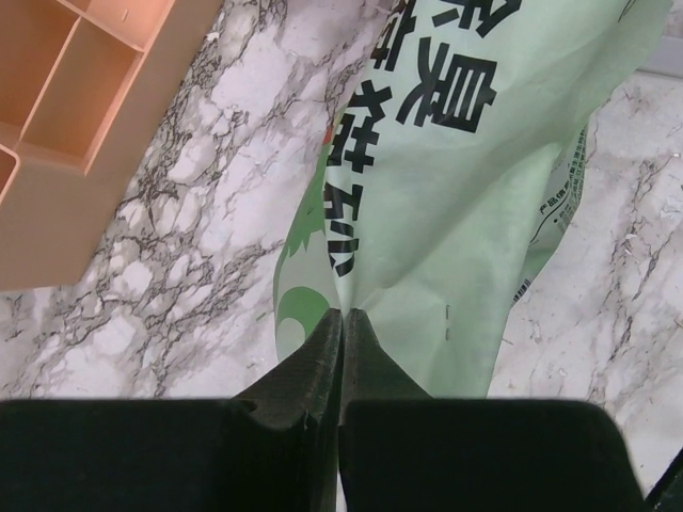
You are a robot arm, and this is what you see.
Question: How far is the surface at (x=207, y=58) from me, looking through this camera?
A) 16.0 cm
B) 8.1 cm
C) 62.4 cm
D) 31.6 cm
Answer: D) 31.6 cm

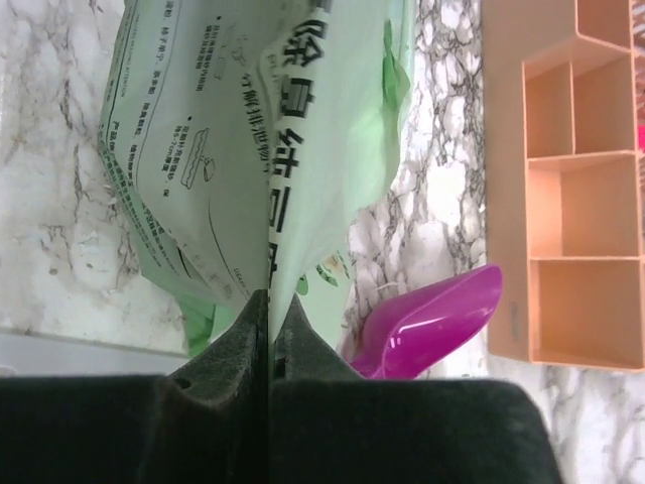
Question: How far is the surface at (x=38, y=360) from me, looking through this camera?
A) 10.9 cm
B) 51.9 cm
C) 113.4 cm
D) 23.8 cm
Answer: D) 23.8 cm

